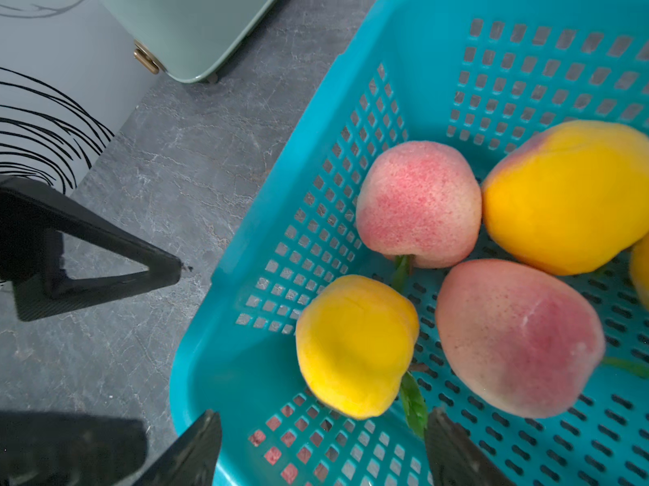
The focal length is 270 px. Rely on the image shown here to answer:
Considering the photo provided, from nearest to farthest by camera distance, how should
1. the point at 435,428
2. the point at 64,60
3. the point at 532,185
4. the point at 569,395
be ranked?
the point at 435,428 < the point at 569,395 < the point at 532,185 < the point at 64,60

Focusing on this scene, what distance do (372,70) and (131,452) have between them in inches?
7.45

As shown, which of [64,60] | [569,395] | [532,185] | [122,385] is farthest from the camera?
[64,60]

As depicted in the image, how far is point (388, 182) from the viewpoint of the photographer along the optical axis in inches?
6.08

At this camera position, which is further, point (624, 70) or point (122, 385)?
point (122, 385)

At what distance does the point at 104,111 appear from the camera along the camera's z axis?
42.5 centimetres

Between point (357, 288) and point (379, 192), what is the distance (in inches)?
2.11

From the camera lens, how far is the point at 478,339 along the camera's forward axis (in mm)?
129

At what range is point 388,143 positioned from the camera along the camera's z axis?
0.645 feet

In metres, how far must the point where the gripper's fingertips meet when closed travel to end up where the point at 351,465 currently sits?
0.089

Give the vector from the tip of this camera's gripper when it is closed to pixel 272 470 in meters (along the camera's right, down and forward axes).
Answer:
(-0.024, 0.045, 0.027)

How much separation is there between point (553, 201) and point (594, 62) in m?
0.067

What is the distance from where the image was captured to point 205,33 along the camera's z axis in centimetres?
30.1

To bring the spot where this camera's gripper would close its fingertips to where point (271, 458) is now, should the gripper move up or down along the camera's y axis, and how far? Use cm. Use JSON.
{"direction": "down", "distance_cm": 4.5}

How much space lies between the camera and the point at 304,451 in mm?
143

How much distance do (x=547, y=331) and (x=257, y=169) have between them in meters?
0.264

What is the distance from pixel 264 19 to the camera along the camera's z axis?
34.7 centimetres

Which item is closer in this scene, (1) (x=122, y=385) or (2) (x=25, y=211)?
(2) (x=25, y=211)

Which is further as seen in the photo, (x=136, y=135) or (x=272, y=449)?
(x=136, y=135)

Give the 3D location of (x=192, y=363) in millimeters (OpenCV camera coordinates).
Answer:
(-65, 55, 134)

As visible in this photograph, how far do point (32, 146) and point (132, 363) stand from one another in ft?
1.150

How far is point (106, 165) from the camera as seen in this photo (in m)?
0.380

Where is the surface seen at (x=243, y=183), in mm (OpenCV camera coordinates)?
(-86, -60, 291)

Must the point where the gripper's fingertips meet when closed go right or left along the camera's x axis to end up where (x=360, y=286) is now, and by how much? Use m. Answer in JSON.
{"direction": "right", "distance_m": 0.021}

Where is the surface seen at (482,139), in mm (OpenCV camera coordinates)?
(116, -71, 200)

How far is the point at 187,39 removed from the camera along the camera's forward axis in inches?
11.70

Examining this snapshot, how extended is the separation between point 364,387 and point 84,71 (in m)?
0.530
